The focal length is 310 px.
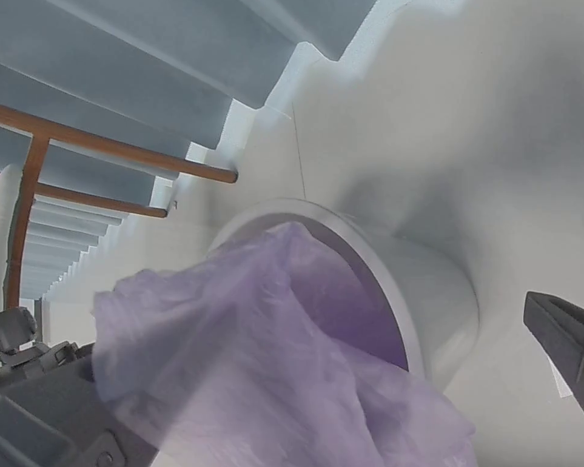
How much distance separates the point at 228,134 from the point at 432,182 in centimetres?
50.8

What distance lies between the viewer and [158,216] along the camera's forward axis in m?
0.90

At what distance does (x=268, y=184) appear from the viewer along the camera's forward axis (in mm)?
608

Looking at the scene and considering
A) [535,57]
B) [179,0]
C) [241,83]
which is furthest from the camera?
[241,83]

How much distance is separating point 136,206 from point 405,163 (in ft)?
2.39

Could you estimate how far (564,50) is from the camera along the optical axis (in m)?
0.24

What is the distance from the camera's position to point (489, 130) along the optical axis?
1.058ft

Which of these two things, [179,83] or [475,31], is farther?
[179,83]

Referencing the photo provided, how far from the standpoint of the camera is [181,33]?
16.99 inches

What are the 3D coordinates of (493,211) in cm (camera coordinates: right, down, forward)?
(23.7, -1.6, 32.3)

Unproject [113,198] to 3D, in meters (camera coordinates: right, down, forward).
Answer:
(-0.501, -0.076, 0.862)

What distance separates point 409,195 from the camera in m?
0.40

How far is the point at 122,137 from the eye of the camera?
69.7 cm

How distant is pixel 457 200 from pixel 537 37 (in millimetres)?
248

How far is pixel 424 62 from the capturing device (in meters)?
0.38

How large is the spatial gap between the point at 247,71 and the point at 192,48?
11.5 cm

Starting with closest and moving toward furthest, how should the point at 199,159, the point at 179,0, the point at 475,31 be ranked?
the point at 475,31 → the point at 179,0 → the point at 199,159

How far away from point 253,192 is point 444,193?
38.5cm

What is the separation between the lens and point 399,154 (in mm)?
413

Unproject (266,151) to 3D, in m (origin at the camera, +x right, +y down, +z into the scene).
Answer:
(-0.054, -0.159, 0.619)

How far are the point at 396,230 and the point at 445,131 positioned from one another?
0.500ft

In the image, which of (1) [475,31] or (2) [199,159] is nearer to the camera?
(1) [475,31]

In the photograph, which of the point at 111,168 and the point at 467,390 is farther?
the point at 111,168
